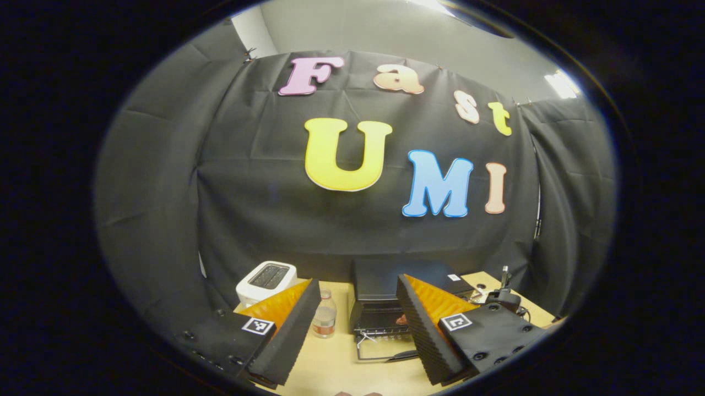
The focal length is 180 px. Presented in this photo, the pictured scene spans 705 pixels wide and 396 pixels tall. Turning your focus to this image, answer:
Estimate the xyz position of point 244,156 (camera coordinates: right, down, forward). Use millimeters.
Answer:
(-464, -226, 631)

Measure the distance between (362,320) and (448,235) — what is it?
1.921ft

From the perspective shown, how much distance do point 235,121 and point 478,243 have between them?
142.5cm

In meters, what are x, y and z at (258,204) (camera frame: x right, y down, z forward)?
(-0.391, 0.010, 0.658)

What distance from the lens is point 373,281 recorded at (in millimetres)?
440

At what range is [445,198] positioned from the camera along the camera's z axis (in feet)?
2.400

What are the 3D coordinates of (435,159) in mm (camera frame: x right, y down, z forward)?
(372, -219, 707)

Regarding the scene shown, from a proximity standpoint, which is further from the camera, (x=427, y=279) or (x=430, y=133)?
(x=430, y=133)

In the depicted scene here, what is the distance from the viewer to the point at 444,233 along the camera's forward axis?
29.16 inches

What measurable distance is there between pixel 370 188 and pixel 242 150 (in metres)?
0.586

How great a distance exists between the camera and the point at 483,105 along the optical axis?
661mm

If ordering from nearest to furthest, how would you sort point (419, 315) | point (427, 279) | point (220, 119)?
1. point (419, 315)
2. point (427, 279)
3. point (220, 119)

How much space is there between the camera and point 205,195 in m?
0.619

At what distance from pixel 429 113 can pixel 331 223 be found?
2.384 feet

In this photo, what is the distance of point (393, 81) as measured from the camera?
64.0 cm

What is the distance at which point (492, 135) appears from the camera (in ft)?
2.287

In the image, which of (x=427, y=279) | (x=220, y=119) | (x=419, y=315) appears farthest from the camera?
(x=220, y=119)

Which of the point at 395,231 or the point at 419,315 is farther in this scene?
the point at 395,231

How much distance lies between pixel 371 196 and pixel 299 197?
284 mm

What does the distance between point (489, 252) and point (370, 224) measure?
77.9cm

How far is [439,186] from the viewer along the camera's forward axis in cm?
72.2

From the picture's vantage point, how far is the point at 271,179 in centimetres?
65.3

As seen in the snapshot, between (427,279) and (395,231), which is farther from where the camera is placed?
(395,231)
